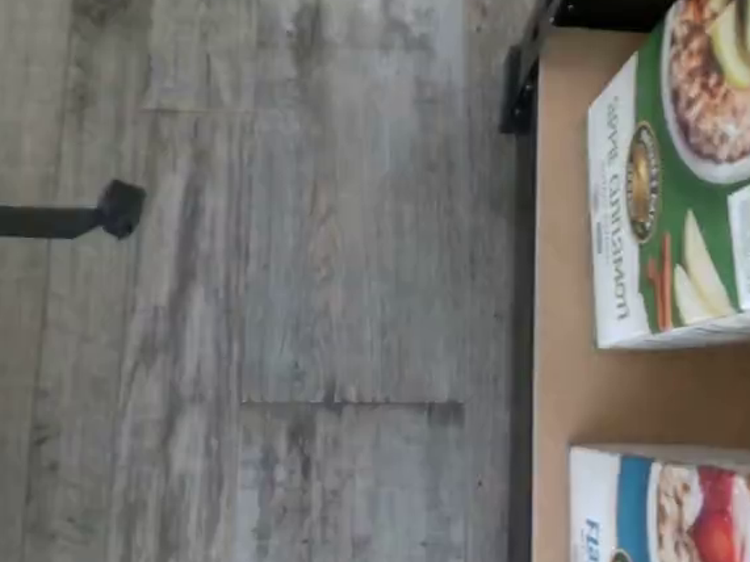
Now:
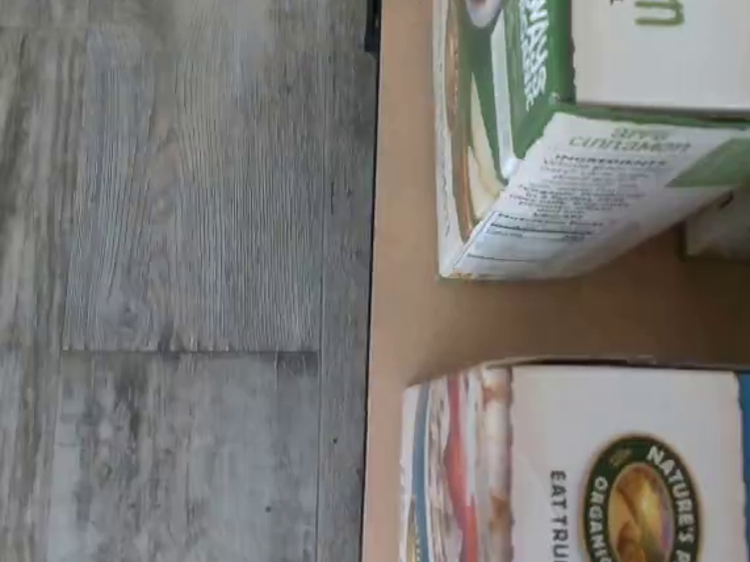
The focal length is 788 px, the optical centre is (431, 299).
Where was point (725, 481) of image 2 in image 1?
out of view
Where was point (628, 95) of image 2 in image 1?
out of view
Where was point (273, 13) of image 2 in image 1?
[417, 100]
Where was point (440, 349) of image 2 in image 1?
[597, 412]
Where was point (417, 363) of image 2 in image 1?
[574, 423]
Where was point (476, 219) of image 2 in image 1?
[682, 324]
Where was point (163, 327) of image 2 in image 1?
[328, 381]
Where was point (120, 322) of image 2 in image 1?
[290, 377]
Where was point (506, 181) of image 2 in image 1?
[741, 311]
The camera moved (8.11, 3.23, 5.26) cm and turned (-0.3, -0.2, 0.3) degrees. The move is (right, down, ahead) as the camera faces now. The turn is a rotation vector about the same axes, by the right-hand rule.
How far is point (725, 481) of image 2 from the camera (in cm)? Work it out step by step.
In image 1: out of view, so can't triangulate
Depth by eye ≈ 14.1 cm
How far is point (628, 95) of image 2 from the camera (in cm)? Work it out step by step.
In image 1: out of view, so can't triangulate
Depth by eye ≈ 15.1 cm
